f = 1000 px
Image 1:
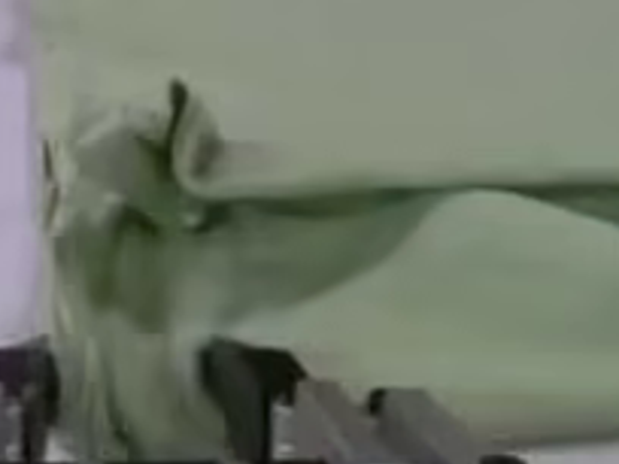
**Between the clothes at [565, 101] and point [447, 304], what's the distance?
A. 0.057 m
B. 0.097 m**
B

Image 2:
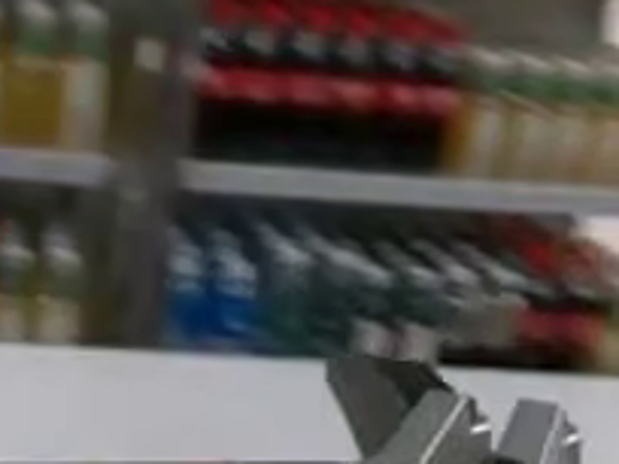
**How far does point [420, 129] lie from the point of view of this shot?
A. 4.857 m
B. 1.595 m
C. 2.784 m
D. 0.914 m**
B

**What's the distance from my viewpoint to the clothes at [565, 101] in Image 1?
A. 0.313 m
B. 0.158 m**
A

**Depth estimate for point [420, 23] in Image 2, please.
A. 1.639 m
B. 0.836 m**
A

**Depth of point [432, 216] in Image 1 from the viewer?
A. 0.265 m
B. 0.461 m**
A

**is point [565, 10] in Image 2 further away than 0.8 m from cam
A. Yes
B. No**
A

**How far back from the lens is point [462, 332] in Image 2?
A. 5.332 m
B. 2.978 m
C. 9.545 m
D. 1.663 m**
D

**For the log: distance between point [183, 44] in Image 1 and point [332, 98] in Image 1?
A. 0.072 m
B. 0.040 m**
A

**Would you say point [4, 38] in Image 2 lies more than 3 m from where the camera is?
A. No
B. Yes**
A

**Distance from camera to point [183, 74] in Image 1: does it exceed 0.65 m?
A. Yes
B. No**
B

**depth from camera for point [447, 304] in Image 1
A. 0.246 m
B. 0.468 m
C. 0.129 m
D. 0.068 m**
A

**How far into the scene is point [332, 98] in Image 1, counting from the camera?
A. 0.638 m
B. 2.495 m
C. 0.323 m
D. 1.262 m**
C

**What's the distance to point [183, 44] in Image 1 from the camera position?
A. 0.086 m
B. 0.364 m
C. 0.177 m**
B

